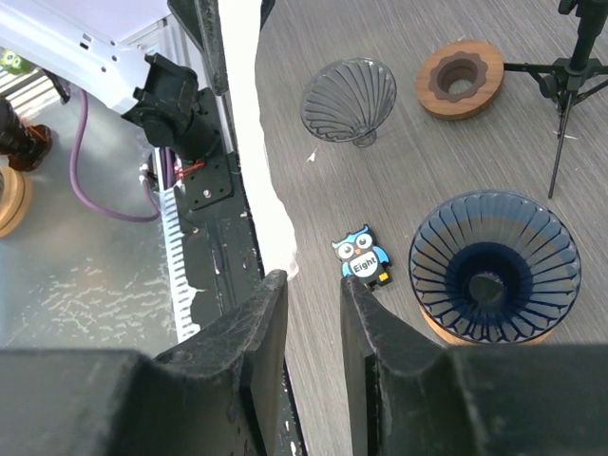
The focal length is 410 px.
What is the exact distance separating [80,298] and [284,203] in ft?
1.088

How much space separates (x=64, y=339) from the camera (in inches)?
23.06

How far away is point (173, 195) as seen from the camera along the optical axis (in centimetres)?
60.4

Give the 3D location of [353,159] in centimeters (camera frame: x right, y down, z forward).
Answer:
(6.4, -8.7, 52.1)

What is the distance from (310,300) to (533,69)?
0.354m

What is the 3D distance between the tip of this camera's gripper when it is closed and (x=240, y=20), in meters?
0.103

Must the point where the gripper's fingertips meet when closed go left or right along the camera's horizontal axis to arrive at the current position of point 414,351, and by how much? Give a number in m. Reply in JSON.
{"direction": "right", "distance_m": 0.018}

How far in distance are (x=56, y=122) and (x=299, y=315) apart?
610mm

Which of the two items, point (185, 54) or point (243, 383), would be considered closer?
point (243, 383)

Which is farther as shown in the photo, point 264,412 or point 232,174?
point 232,174

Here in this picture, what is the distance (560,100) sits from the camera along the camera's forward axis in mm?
413

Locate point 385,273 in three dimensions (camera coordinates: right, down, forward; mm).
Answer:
(88, 48, 438)

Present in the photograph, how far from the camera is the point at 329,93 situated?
48.4 cm

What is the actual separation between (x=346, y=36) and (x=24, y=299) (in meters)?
0.627

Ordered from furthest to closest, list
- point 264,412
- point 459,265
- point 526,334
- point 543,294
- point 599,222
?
point 599,222
point 459,265
point 543,294
point 526,334
point 264,412

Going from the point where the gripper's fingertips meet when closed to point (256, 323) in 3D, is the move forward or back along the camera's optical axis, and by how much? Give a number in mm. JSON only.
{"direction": "back", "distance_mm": 53}

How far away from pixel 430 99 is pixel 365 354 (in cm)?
46.3

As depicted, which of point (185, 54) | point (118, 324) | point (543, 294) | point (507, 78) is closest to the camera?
point (543, 294)

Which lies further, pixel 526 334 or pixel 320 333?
pixel 320 333

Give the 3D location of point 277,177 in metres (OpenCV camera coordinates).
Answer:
(-0.034, -0.068, 0.554)

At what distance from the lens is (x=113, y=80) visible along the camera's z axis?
1.479ft

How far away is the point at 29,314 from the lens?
2.054ft

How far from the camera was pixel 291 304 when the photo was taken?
0.485m

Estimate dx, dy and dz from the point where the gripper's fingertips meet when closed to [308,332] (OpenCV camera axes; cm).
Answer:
(0.2, 9.9, 31.6)

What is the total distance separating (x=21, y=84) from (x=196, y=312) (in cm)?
67.9

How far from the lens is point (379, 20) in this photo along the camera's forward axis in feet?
1.910

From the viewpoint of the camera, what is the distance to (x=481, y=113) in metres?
0.479
